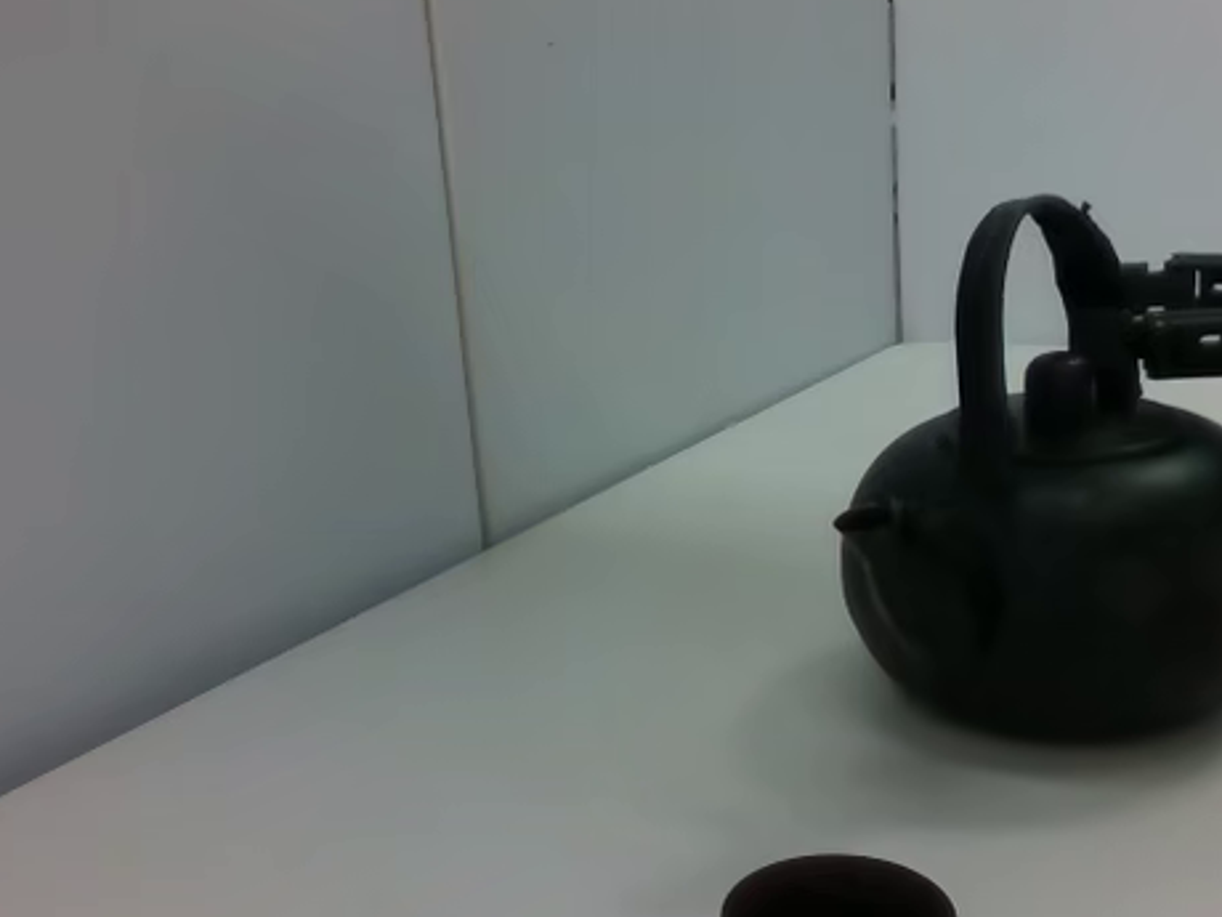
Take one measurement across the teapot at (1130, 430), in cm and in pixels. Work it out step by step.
Real size ~ 17.0 cm
Edges: (985, 733), (1214, 256)
Size in pixels = sqrt((1214 - 985)**2 + (733 - 256)**2) = 529 px
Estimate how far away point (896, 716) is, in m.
0.514
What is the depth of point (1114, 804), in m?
0.448
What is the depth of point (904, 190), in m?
0.975
